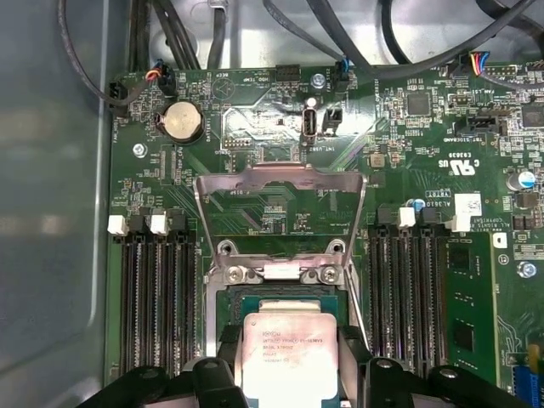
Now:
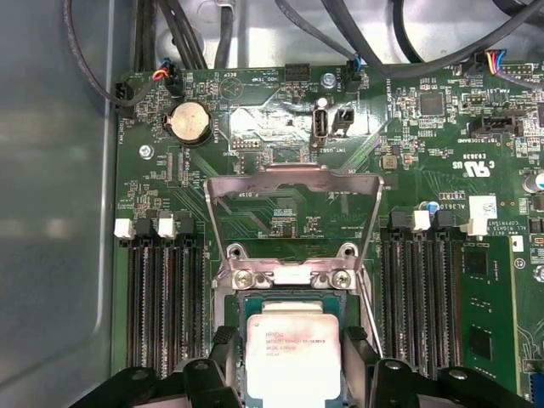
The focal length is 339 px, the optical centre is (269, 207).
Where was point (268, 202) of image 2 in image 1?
[258, 200]
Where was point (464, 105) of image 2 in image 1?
[450, 105]
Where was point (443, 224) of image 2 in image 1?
[428, 221]
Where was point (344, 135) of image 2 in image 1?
[333, 134]
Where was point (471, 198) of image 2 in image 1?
[456, 196]
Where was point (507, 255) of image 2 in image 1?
[488, 250]
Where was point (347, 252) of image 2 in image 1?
[335, 248]
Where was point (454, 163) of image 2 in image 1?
[440, 162]
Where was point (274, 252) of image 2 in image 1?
[265, 249]
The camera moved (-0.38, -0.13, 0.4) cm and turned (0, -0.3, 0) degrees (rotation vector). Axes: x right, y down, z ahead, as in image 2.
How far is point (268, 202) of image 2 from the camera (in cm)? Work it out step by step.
Same point in image 1: (258, 200)
Lens distortion: small
Without the rotation = (258, 200) rotated by (0, 0.3, 0) degrees = (260, 200)
Shift in x = 260 − 268 = -8 px, too small to triangulate
Estimated depth ≈ 16.9 cm
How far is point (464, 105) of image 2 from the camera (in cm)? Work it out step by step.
Same point in image 1: (450, 105)
Lens distortion: small
Without the rotation = (450, 105) rotated by (0, 0.3, 0) degrees = (452, 105)
Shift in x = 452 − 464 = -12 px
Pixels from centre = 452 − 269 = 183 px
Depth = (focal length × move right − pixels from centre × move ahead) / shift = (339 × (-0.38) − 183 × 0.4) / (-12) = (-128.82 − 73.2) / (-12) = -202.02 / (-12) = 16.8 cm
